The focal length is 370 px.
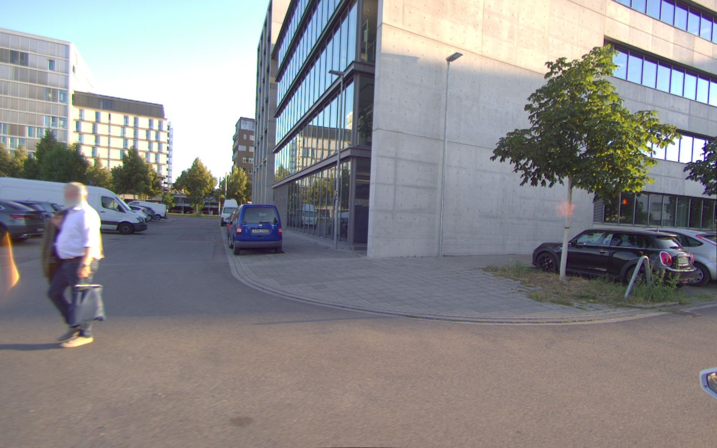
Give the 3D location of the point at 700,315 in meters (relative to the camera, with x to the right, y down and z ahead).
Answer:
(5.83, 1.47, 6.31)

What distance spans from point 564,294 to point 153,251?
12516mm

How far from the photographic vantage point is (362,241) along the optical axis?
16.0m

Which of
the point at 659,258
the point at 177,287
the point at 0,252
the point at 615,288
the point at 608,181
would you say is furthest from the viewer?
the point at 0,252

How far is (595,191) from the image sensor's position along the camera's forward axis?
32.0ft

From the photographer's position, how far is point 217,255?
1196 cm

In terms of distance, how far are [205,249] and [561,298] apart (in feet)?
39.8

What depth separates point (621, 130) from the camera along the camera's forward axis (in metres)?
7.59

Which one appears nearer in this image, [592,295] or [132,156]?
[592,295]

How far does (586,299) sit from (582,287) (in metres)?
0.85

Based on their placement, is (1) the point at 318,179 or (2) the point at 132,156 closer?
(1) the point at 318,179

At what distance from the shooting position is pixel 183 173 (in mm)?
71023

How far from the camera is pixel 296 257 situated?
11513mm

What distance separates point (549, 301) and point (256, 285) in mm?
5795

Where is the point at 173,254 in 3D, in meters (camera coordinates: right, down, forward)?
(-6.15, 0.89, 12.03)

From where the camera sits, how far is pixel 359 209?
18.8 metres

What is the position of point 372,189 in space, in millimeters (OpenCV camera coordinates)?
(373, -1249, 12681)

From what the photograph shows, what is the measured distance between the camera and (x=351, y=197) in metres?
15.8

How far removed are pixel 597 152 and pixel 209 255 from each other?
11271 millimetres

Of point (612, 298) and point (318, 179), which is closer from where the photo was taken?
point (612, 298)

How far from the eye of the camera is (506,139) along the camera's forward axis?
32.4ft

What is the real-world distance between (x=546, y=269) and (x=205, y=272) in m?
8.80

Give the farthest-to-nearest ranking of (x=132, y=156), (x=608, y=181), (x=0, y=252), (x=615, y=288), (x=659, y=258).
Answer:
(x=132, y=156), (x=0, y=252), (x=608, y=181), (x=659, y=258), (x=615, y=288)
